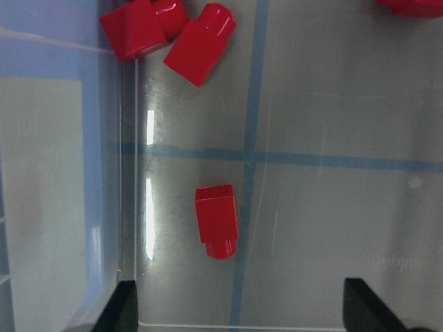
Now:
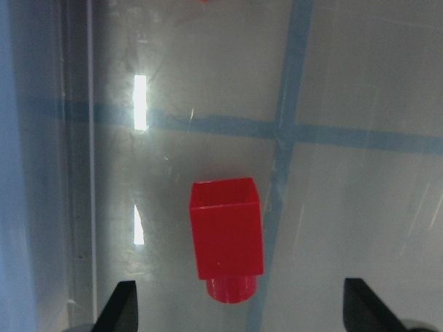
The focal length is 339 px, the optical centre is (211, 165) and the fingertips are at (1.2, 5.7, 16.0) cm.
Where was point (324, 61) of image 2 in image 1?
[269, 115]
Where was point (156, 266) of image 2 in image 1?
[175, 243]
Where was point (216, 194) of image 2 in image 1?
[209, 193]
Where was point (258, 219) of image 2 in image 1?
[232, 204]
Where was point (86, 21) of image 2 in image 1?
[134, 99]
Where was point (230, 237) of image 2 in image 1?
[218, 216]
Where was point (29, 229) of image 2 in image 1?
[104, 218]
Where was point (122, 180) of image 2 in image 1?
[153, 188]
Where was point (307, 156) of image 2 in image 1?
[264, 170]
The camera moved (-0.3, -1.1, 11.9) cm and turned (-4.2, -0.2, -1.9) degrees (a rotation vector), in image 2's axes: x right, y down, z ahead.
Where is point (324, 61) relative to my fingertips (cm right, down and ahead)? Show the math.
Match in image 1: (269, 115)
Lens distortion: small
Without the rotation = (269, 115) rotated by (4.2, 0.2, 1.9) degrees = (273, 91)
Shift in x = 273 − 324 = -51 px
Pixels from centre = 273 − 211 = 62 px
Depth = (focal length × move right − pixels from centre × move ahead) / shift = (339 × (-0.3) − 62 × 11.9) / (-51) = (-101.7 − 737.8) / (-51) = -839.5 / (-51) = 16.5 cm
Right of the camera = (x − centre x) × depth / focal length = (324 − 211) × 16.5 / 339 = 5.5 cm
Down from the camera = (y − centre y) × depth / focal length = (61 − 165) × 16.5 / 339 = -5.1 cm
Offset = (right, down, depth) − fingertips = (5.5, -5.1, 16.5) − (1.2, 5.7, 16.0) = (4.3, -10.8, 0.5) cm
Would closing now pinch that exact spot? no
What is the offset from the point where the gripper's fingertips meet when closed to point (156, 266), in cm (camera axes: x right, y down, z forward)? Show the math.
Match in image 1: (175, 243)
Lens distortion: small
Without the rotation = (175, 243) rotated by (4.2, 0.2, 1.9) degrees = (175, 216)
Shift in y = 216 − 266 = -50 px
Pixels from centre = 216 − 165 = 51 px
Depth = (focal length × move down − pixels from centre × move ahead) / shift = (339 × (-1.1) − 51 × 11.9) / (-50) = (-372.9 − 606.9) / (-50) = -979.8 / (-50) = 19.6 cm
Right of the camera = (x − centre x) × depth / focal length = (156 − 211) × 19.6 / 339 = -3.2 cm
Down from the camera = (y − centre y) × depth / focal length = (266 − 165) × 19.6 / 339 = 5.8 cm
Offset = (right, down, depth) − fingertips = (-3.2, 5.8, 19.6) − (1.2, 5.7, 16.0) = (-4.4, 0.1, 3.6) cm
Would closing now pinch that exact spot? no
